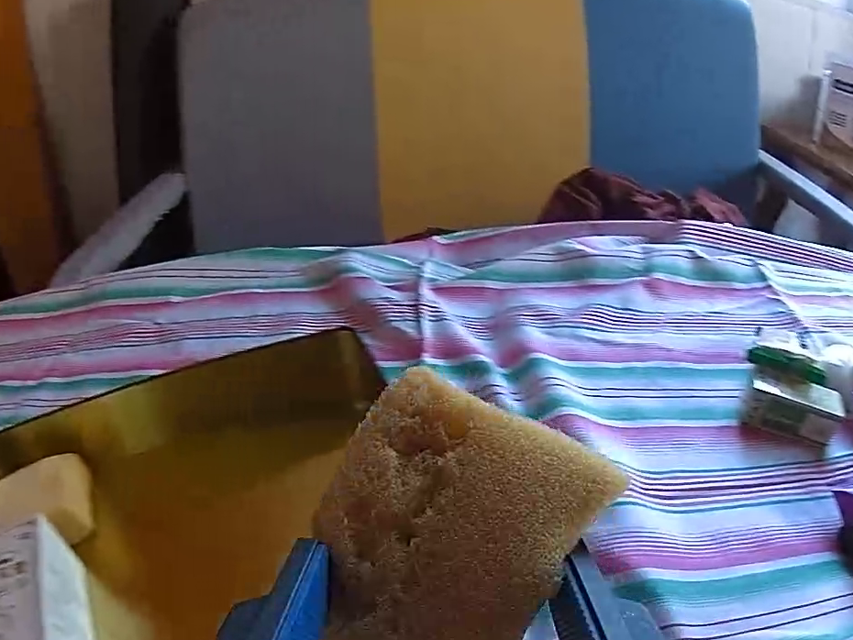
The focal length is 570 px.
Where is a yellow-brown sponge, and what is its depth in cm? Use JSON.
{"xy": [456, 527], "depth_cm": 10.6}
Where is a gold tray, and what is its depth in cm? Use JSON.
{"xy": [231, 458], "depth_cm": 33.2}
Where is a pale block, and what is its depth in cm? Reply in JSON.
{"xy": [43, 500], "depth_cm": 26.5}
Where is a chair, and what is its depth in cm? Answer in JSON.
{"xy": [470, 101], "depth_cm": 87.7}
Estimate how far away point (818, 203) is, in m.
0.767
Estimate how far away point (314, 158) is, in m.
0.923
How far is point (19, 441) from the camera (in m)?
0.295
